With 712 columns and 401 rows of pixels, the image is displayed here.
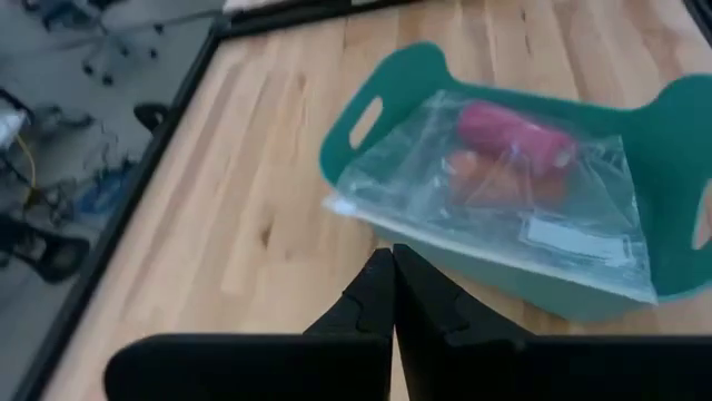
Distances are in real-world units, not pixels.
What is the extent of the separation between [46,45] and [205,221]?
420.3 centimetres

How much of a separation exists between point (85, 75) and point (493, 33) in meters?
3.40

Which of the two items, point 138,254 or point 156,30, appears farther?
point 156,30

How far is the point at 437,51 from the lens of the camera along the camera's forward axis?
0.35 m

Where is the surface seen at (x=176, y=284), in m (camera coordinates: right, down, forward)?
(-0.212, 0.094, 0.416)

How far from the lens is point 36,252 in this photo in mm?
1674

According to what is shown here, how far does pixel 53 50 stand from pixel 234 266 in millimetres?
4157

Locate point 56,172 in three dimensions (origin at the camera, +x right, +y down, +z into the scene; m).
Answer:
(-1.835, -0.192, 2.161)

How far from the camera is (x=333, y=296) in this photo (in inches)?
14.20

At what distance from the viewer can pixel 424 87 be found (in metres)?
0.37

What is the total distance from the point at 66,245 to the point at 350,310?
2.20m

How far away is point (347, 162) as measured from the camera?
322mm

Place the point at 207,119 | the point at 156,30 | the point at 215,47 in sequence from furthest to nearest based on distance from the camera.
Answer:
1. the point at 156,30
2. the point at 215,47
3. the point at 207,119

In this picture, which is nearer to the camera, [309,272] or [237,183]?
[309,272]

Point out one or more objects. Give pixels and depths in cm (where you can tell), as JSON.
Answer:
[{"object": "transparent zip bag", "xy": [502, 206]}, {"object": "pink roll", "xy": [514, 133], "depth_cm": 30.9}]

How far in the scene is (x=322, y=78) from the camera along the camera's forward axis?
56.2 centimetres

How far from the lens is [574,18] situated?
1.626ft

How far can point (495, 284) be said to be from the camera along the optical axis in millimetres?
304
